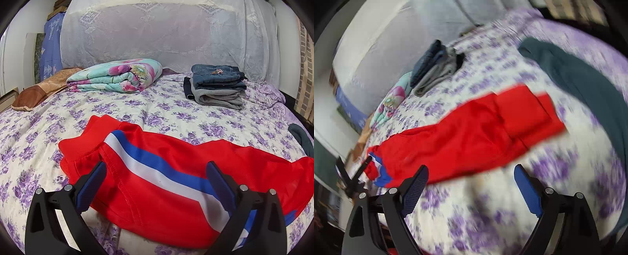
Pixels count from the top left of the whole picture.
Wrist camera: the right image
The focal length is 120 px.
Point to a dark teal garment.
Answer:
[578,78]

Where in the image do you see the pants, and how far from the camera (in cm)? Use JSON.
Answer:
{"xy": [471, 133], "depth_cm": 16.8}

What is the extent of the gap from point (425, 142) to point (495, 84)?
190mm

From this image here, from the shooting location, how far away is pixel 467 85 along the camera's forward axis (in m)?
0.320

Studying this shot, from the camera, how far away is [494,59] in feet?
1.194

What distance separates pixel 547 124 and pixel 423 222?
8.41 inches

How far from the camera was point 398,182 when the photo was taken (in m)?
0.189

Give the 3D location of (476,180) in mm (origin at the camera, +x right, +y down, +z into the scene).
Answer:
(5, 57, 140)

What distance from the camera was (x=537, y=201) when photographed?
6.1cm

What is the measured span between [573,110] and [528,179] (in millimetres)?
118

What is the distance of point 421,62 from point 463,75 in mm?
269

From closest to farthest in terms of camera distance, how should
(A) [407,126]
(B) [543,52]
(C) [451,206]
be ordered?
(C) [451,206] < (B) [543,52] < (A) [407,126]

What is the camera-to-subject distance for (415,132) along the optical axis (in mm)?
268

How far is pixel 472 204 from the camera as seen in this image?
0.400ft

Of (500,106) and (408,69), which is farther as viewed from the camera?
(408,69)

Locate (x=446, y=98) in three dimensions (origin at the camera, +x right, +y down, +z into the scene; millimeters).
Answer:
(-73, -104, 340)

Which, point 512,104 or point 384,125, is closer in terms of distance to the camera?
point 512,104

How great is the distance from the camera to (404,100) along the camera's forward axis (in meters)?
0.685

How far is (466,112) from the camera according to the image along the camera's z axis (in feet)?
0.596
